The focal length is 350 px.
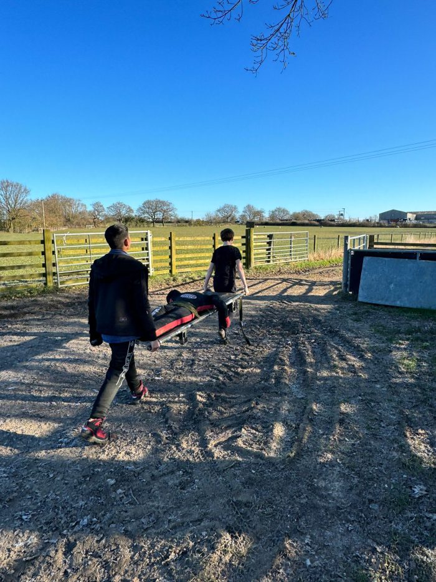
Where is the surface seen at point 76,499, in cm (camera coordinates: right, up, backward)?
(-93, -137, -233)

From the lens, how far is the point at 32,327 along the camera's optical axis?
22.0 feet

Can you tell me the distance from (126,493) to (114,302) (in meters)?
1.38

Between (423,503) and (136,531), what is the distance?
1.80m

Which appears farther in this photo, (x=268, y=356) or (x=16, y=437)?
(x=268, y=356)

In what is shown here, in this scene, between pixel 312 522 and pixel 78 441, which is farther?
pixel 78 441

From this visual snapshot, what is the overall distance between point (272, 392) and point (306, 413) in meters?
0.55

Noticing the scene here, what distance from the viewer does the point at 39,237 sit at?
137 feet

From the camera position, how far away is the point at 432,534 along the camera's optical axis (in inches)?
79.2

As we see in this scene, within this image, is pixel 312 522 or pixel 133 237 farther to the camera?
pixel 133 237

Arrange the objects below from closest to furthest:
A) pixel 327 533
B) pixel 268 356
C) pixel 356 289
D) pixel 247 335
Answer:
pixel 327 533 < pixel 268 356 < pixel 247 335 < pixel 356 289

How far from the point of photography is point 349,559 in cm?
186

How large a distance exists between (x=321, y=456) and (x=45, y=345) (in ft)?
14.8

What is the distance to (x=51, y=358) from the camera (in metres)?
4.94

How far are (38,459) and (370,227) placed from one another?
2833 inches

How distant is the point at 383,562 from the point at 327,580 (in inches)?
13.3

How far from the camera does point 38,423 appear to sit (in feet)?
10.6

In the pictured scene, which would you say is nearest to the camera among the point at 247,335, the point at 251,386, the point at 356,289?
the point at 251,386

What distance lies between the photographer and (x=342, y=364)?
462cm

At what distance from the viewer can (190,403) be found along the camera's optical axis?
3.62 meters

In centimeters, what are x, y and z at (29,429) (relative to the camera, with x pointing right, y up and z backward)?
(-168, -124, -316)

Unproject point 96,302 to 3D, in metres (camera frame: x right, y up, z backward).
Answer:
(-1.04, -0.10, -3.02)

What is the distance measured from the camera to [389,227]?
64.1 m
